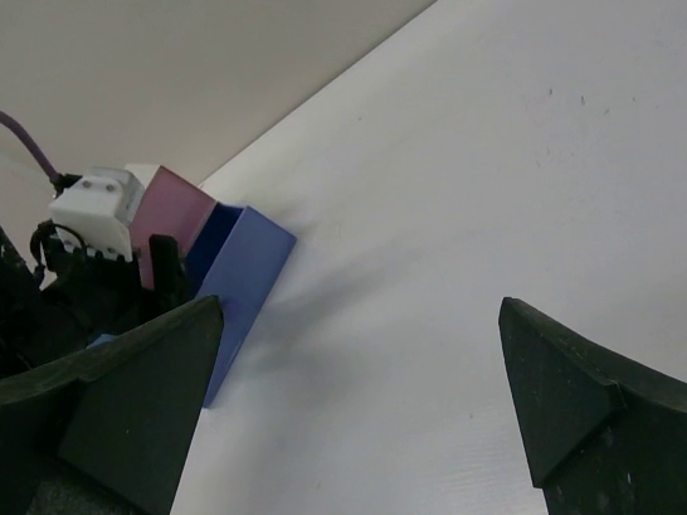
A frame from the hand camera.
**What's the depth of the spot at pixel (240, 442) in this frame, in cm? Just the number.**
49.6

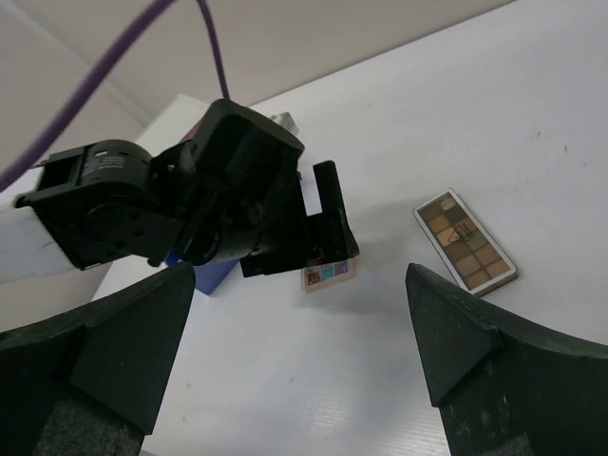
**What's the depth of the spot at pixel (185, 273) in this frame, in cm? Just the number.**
14.3

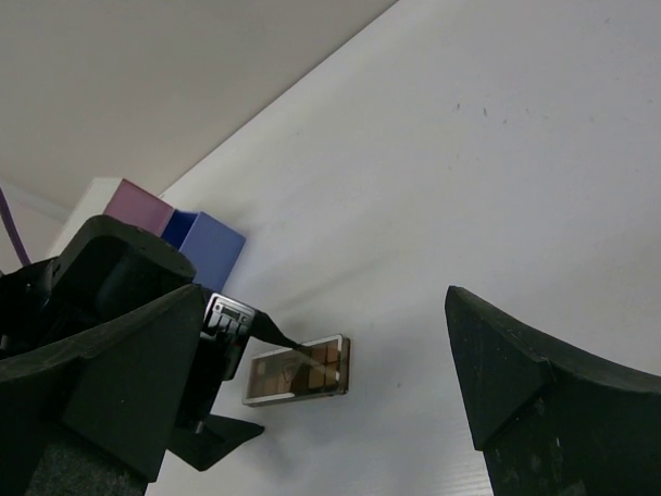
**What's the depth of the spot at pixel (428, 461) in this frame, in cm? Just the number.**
29.2

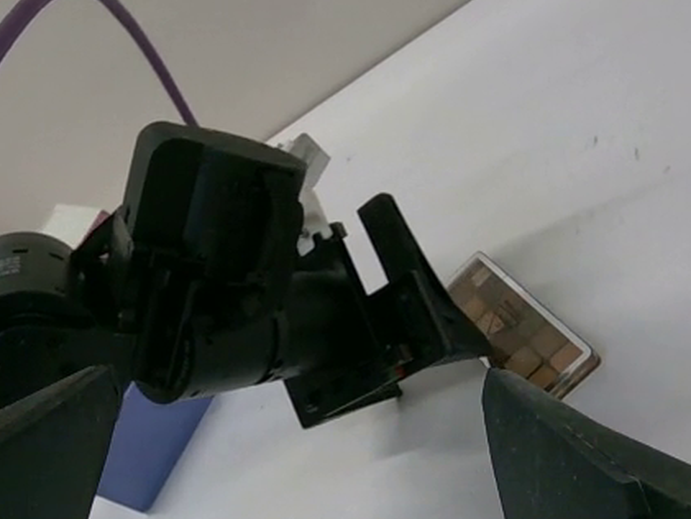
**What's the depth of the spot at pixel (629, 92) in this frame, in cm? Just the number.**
47.2

